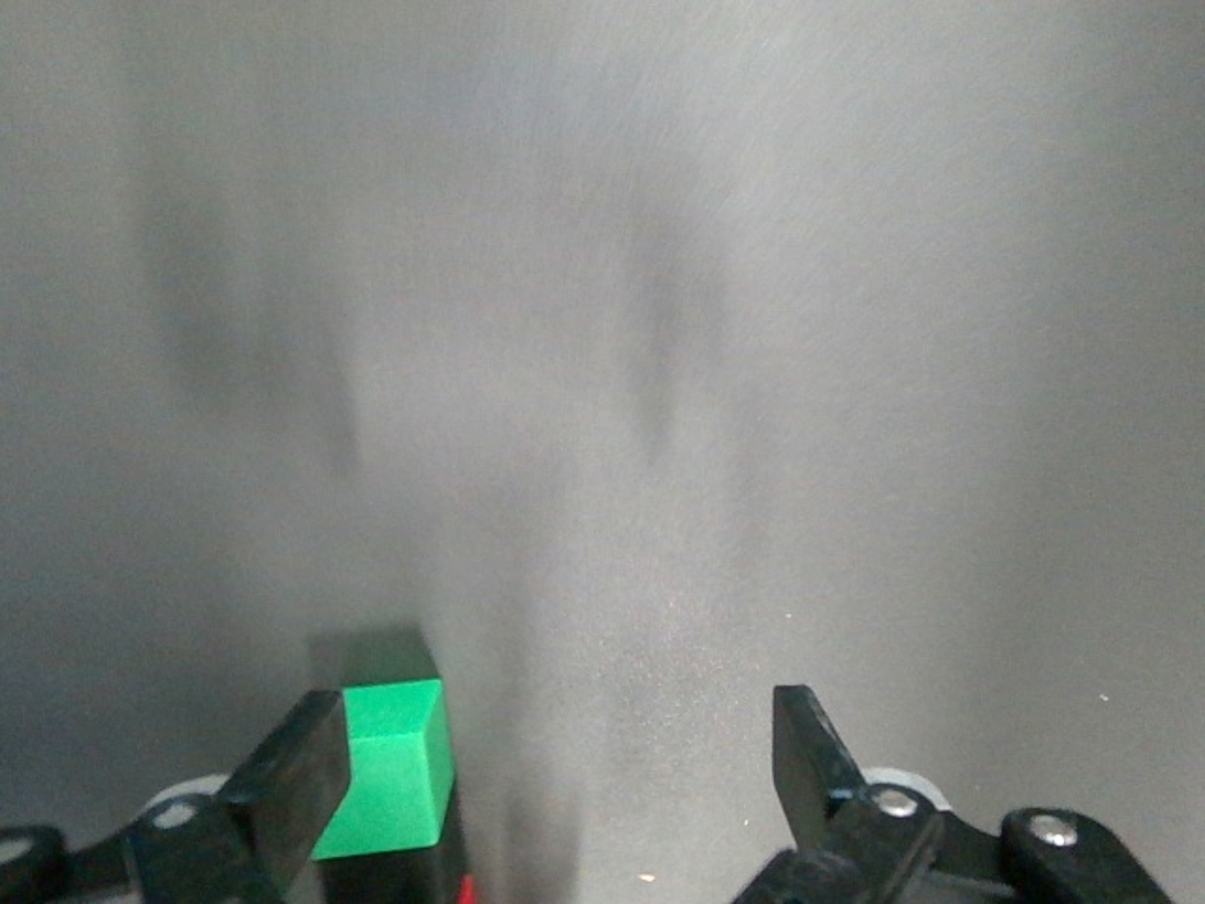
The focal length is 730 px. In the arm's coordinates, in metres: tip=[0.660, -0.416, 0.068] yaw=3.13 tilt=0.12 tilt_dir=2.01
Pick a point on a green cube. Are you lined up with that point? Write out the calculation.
Green cube: at (396, 805)
Where the gripper would land: (564, 612)
Offset right in the image ≈ -0.049 m
Offset up in the image ≈ -0.044 m
Image right, in the arm's axes = (cos(yaw), sin(yaw)) = (cos(3.13), sin(3.13)) = (-1.000, 0.012)
Image up, in the arm's axes = (-sin(yaw), cos(yaw)) = (-0.012, -1.000)
Move = offset right * image right + offset up * image up = -0.049 * (-1.000, 0.012) + (-0.044) * (-0.012, -1.000) = (0.050, 0.043) m
New position = tip + move = (0.660, -0.416) + (0.050, 0.043) = (0.710, -0.373) m
Distance to move = sqrt(0.050^2 + 0.043^2) = 0.066 m
Lined up (within 0.02 m)? 0.066 >= 0.02, so no
